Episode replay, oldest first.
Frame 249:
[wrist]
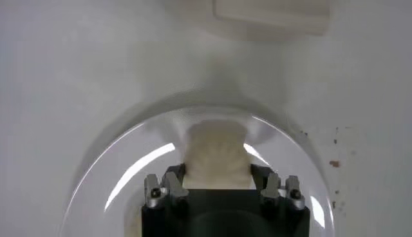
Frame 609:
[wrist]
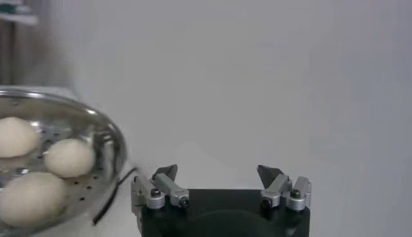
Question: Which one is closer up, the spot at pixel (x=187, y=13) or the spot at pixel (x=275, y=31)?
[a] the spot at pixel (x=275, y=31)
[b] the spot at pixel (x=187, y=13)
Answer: [a]

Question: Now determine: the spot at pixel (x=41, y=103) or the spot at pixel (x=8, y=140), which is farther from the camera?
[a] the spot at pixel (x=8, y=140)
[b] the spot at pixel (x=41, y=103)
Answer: [b]

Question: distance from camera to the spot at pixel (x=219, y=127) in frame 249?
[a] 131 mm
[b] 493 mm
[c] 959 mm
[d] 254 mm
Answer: [d]

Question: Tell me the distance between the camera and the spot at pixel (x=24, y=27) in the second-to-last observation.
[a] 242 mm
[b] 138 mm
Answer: [a]

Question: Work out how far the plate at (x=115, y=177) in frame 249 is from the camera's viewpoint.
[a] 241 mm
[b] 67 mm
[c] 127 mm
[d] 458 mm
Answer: [a]

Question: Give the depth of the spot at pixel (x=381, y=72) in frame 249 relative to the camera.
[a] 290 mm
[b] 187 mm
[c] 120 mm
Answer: [a]

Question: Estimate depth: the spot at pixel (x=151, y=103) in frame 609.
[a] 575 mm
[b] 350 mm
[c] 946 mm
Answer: [a]

